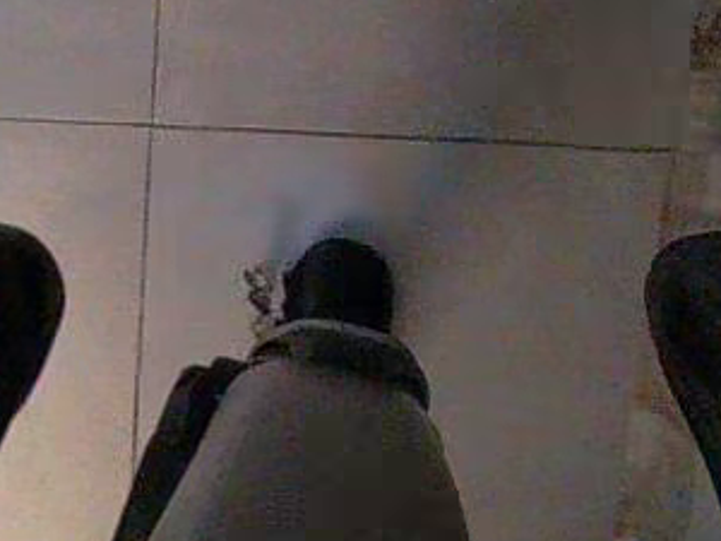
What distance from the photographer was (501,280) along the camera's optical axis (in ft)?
2.09

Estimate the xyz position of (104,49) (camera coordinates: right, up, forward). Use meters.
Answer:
(-0.164, 0.142, 0.610)

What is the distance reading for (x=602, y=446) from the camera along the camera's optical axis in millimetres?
654

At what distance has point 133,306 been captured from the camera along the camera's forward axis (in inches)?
24.80

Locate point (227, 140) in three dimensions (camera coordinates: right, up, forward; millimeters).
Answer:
(-85, 83, 619)

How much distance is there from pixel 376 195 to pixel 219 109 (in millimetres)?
114

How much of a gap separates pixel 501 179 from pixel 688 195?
117 millimetres

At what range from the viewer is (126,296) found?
629 mm

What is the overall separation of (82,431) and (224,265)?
0.14 metres

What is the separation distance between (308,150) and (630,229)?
0.685 feet

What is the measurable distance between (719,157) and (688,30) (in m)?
0.08

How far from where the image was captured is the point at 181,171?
2.036ft

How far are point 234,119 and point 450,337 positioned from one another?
0.641 ft

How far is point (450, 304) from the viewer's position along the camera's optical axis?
637 millimetres

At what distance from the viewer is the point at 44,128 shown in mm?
615

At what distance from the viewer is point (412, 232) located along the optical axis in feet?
2.07

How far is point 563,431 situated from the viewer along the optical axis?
2.139 ft

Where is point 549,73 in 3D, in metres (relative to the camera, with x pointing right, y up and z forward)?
(0.118, 0.125, 0.625)
